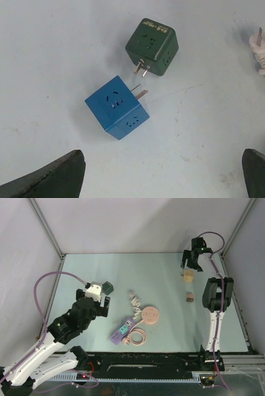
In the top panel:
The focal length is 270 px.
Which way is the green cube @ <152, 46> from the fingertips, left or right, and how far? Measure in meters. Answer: From here, 0.018 m left.
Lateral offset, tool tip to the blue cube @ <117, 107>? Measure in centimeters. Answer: About 6.4 cm left.
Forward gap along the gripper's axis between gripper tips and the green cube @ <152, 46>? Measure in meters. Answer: Around 0.240 m forward.
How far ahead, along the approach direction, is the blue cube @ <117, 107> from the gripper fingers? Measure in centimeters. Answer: Around 15.9 cm forward.
